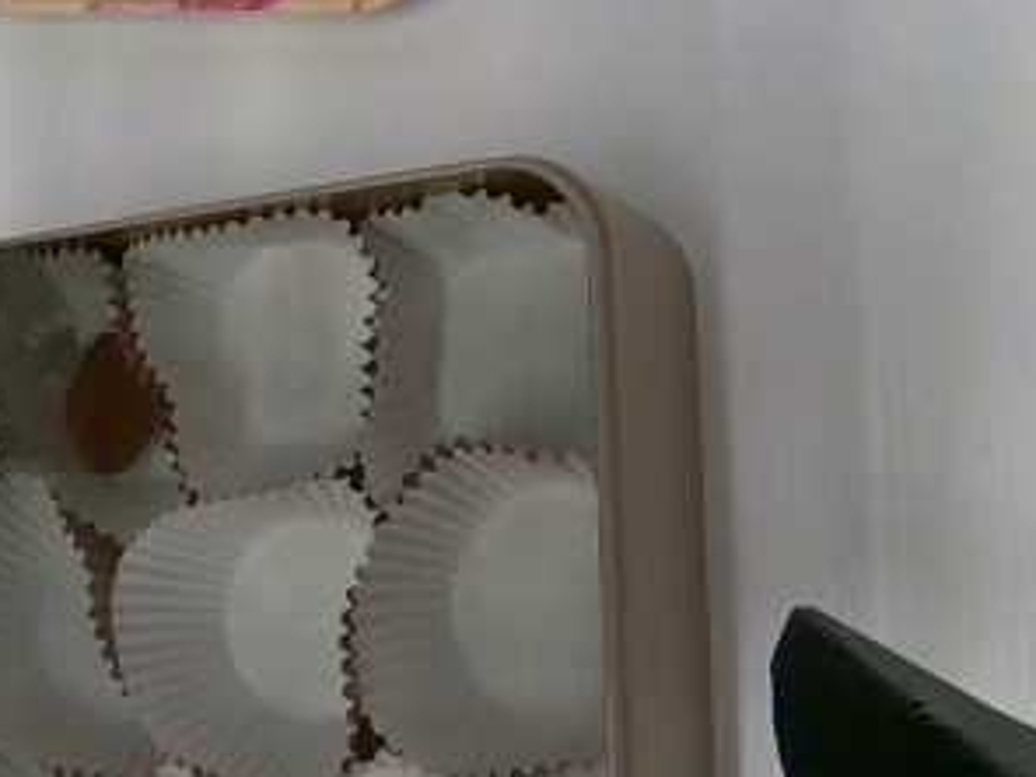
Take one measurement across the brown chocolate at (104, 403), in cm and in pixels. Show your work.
Real size ≈ 2.7 cm
Opposite edges: (82, 364), (135, 458)
Apparent size = √((135 − 82)² + (458 − 364)²) = 108 px
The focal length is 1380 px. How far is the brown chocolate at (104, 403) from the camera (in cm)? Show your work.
Distance = focal length × real size / apparent size = 1380 × 2.7 / 108 = 34.5 cm
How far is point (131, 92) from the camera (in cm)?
36.0
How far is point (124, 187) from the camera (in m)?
0.36
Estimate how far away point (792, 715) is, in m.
0.14
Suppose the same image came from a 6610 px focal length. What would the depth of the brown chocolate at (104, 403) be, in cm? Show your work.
Distance = focal length × real size / apparent size = 6610 × 2.7 / 108 = 165.2 cm
